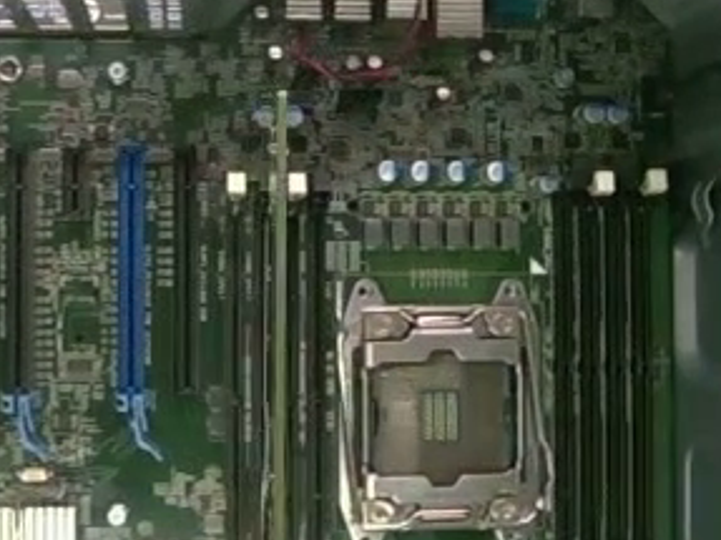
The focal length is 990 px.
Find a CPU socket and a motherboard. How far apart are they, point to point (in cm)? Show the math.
CPU socket: pixel (445, 448), depth ≈ 37.0 cm
Motherboard: pixel (199, 315), depth ≈ 37.0 cm
Offset in the image plane ≈ 10.5 cm
Depth offset = 37.0 - 37.0 = 0.0 cm
Distance = sqrt(offset in the image plane^2 + depth offset^2) = sqrt(10.5^2 + 0.0^2) = 10.5 cm
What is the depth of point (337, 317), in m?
0.37
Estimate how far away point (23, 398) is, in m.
0.35
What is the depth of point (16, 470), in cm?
36.6
